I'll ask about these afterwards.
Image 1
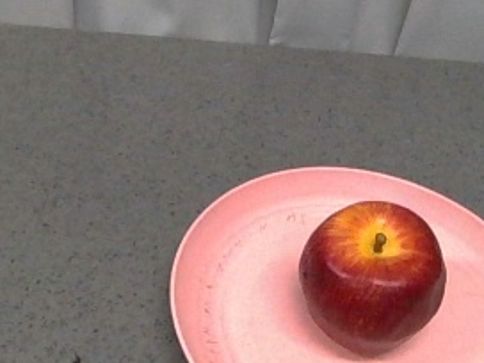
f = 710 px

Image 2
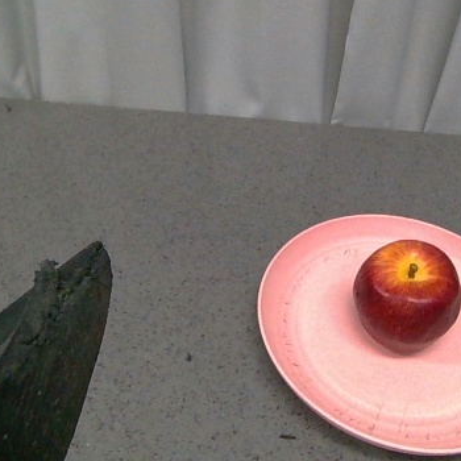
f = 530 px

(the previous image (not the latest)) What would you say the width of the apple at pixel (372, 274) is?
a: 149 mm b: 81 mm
b
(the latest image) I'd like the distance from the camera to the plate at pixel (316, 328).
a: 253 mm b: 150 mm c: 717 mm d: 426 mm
d
